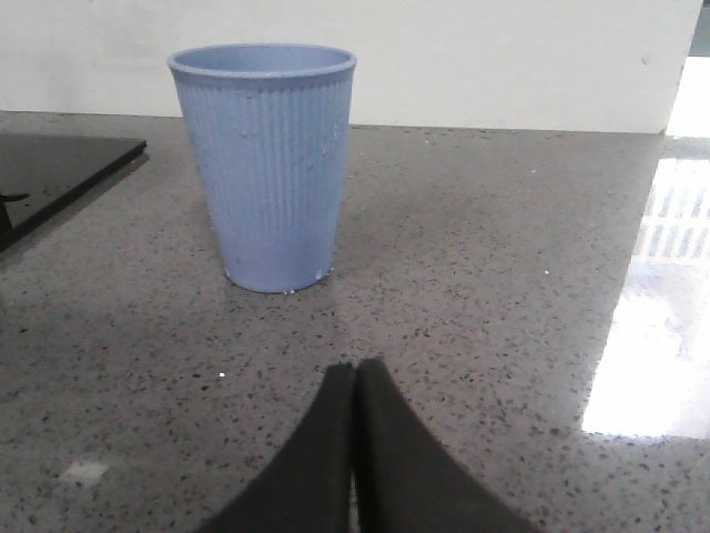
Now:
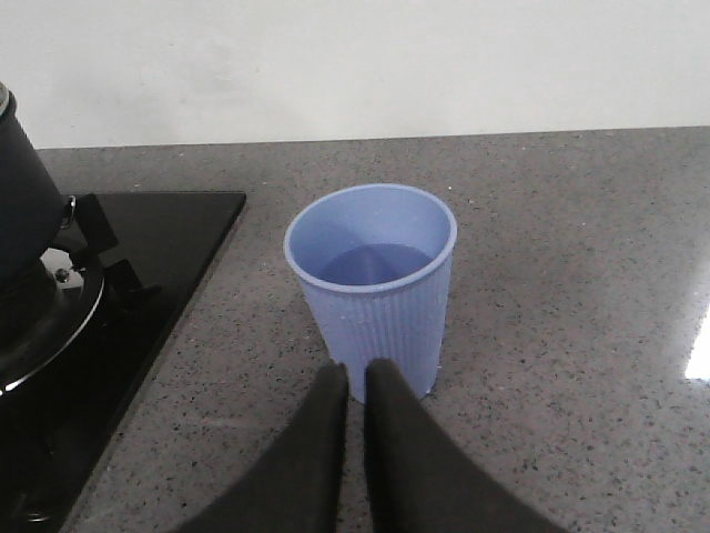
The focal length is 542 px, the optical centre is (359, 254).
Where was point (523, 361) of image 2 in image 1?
[421, 262]
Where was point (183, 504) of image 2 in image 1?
on the gripper
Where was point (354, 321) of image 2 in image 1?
[237, 132]
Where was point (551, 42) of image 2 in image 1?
[462, 37]
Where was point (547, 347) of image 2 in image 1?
[447, 253]
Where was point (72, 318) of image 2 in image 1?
out of view
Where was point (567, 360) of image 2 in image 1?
[466, 262]
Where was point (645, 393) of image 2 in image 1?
[543, 286]
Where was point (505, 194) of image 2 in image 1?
[414, 160]
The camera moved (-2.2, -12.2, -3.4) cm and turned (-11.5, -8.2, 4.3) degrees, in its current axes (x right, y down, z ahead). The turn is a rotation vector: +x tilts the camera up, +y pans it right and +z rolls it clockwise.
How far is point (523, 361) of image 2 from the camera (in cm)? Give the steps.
Same point in image 1: (421, 262)
Lens distortion: small
Without the rotation = (421, 262) rotated by (11.5, 8.2, -4.3) degrees = (500, 143)
Parallax in y = 143 − 361 = -218 px
Pixels from centre = 143 − 254 = -111 px
Depth = (focal length × move down − pixels from centre × move ahead) ÷ parallax = (542 × (-12.2) − (-111) × (-3.4)) ÷ (-218) = (-6612.4 − 377.4) ÷ (-218) = -6989.8 ÷ (-218) = 32.1 cm
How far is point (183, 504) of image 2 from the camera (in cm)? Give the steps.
Same point in image 1: it moves with the camera, so can't triangulate
Depth ≈ 9.4 cm
